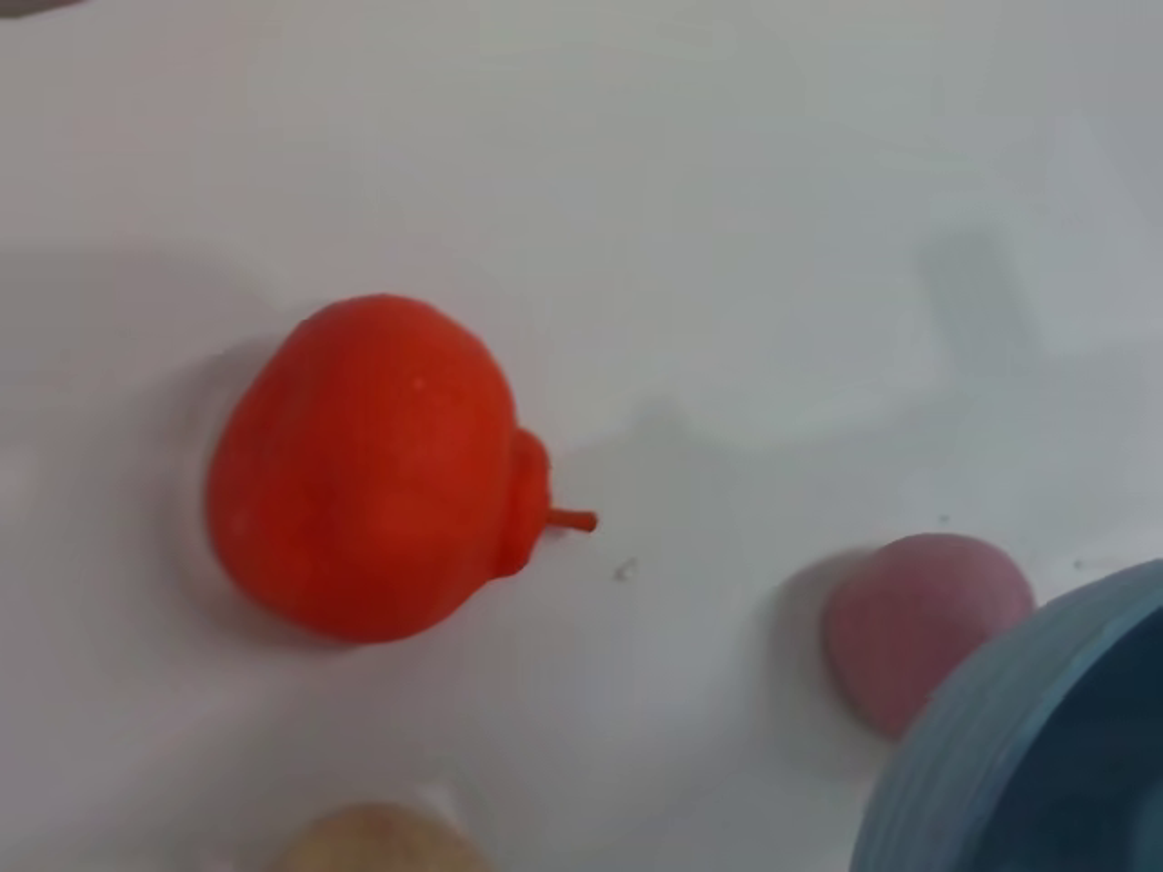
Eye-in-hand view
Prompt: Pushed sideways the short way to the frame's border, which border does the red toy fruit near 377,482 hit, left or right?
Response: Left.

Prompt: If this photo were printed and then turned round through a full circle, which side would the red toy fruit near 377,482 be on, left or right?
Response: Left.

